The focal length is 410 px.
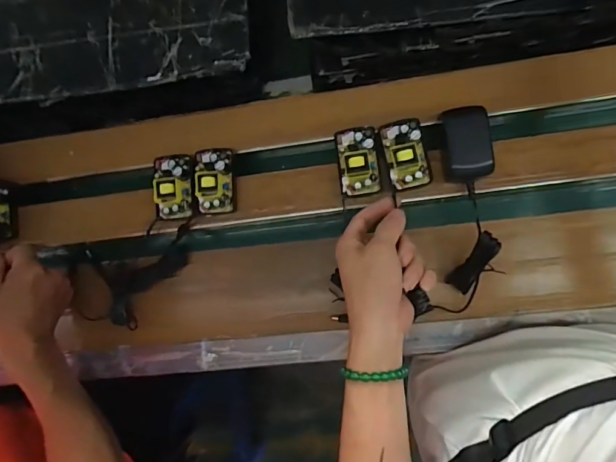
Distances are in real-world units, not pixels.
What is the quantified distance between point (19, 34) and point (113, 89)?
0.147m

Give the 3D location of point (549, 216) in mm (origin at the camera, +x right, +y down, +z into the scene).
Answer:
(279, -17, 478)

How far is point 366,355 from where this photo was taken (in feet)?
1.061

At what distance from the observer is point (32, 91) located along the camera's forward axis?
0.481m

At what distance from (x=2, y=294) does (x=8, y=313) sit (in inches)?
0.87

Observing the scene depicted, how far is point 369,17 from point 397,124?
0.102m

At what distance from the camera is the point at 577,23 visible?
1.226ft

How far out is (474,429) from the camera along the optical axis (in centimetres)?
34.0

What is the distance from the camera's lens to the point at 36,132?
683 millimetres

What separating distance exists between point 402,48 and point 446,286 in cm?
25.0

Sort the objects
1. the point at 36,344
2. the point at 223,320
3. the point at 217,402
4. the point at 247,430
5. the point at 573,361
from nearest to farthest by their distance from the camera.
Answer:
the point at 573,361 < the point at 36,344 < the point at 223,320 < the point at 217,402 < the point at 247,430

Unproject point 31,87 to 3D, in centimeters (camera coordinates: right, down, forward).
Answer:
(-32.0, -16.7, 48.0)

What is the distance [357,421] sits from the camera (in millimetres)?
320

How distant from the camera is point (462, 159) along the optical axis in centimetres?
38.9

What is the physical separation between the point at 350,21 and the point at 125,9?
0.868 feet

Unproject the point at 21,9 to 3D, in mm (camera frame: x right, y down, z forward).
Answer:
(-332, -257, 480)

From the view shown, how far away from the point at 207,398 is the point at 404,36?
90.5 cm

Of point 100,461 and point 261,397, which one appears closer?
point 100,461

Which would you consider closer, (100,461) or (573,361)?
(573,361)

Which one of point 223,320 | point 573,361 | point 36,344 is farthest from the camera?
point 223,320

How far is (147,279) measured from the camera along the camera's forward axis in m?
0.498

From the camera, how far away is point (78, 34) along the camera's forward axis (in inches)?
18.26

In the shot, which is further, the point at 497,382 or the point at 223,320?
the point at 223,320
